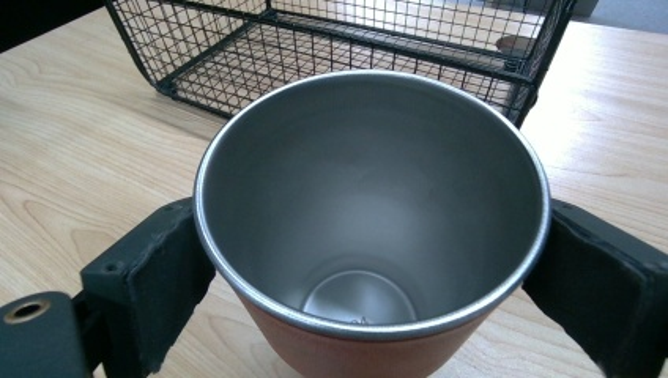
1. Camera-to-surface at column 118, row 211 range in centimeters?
25.1 cm
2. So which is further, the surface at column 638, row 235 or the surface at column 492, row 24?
the surface at column 492, row 24
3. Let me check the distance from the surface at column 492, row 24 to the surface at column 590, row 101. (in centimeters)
16.3 cm
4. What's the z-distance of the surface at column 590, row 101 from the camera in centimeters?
30.9 cm
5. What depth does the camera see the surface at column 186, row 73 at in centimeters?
36.5 cm
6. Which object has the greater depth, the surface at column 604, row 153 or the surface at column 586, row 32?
the surface at column 586, row 32
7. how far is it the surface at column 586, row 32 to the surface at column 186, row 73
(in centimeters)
45.1 cm
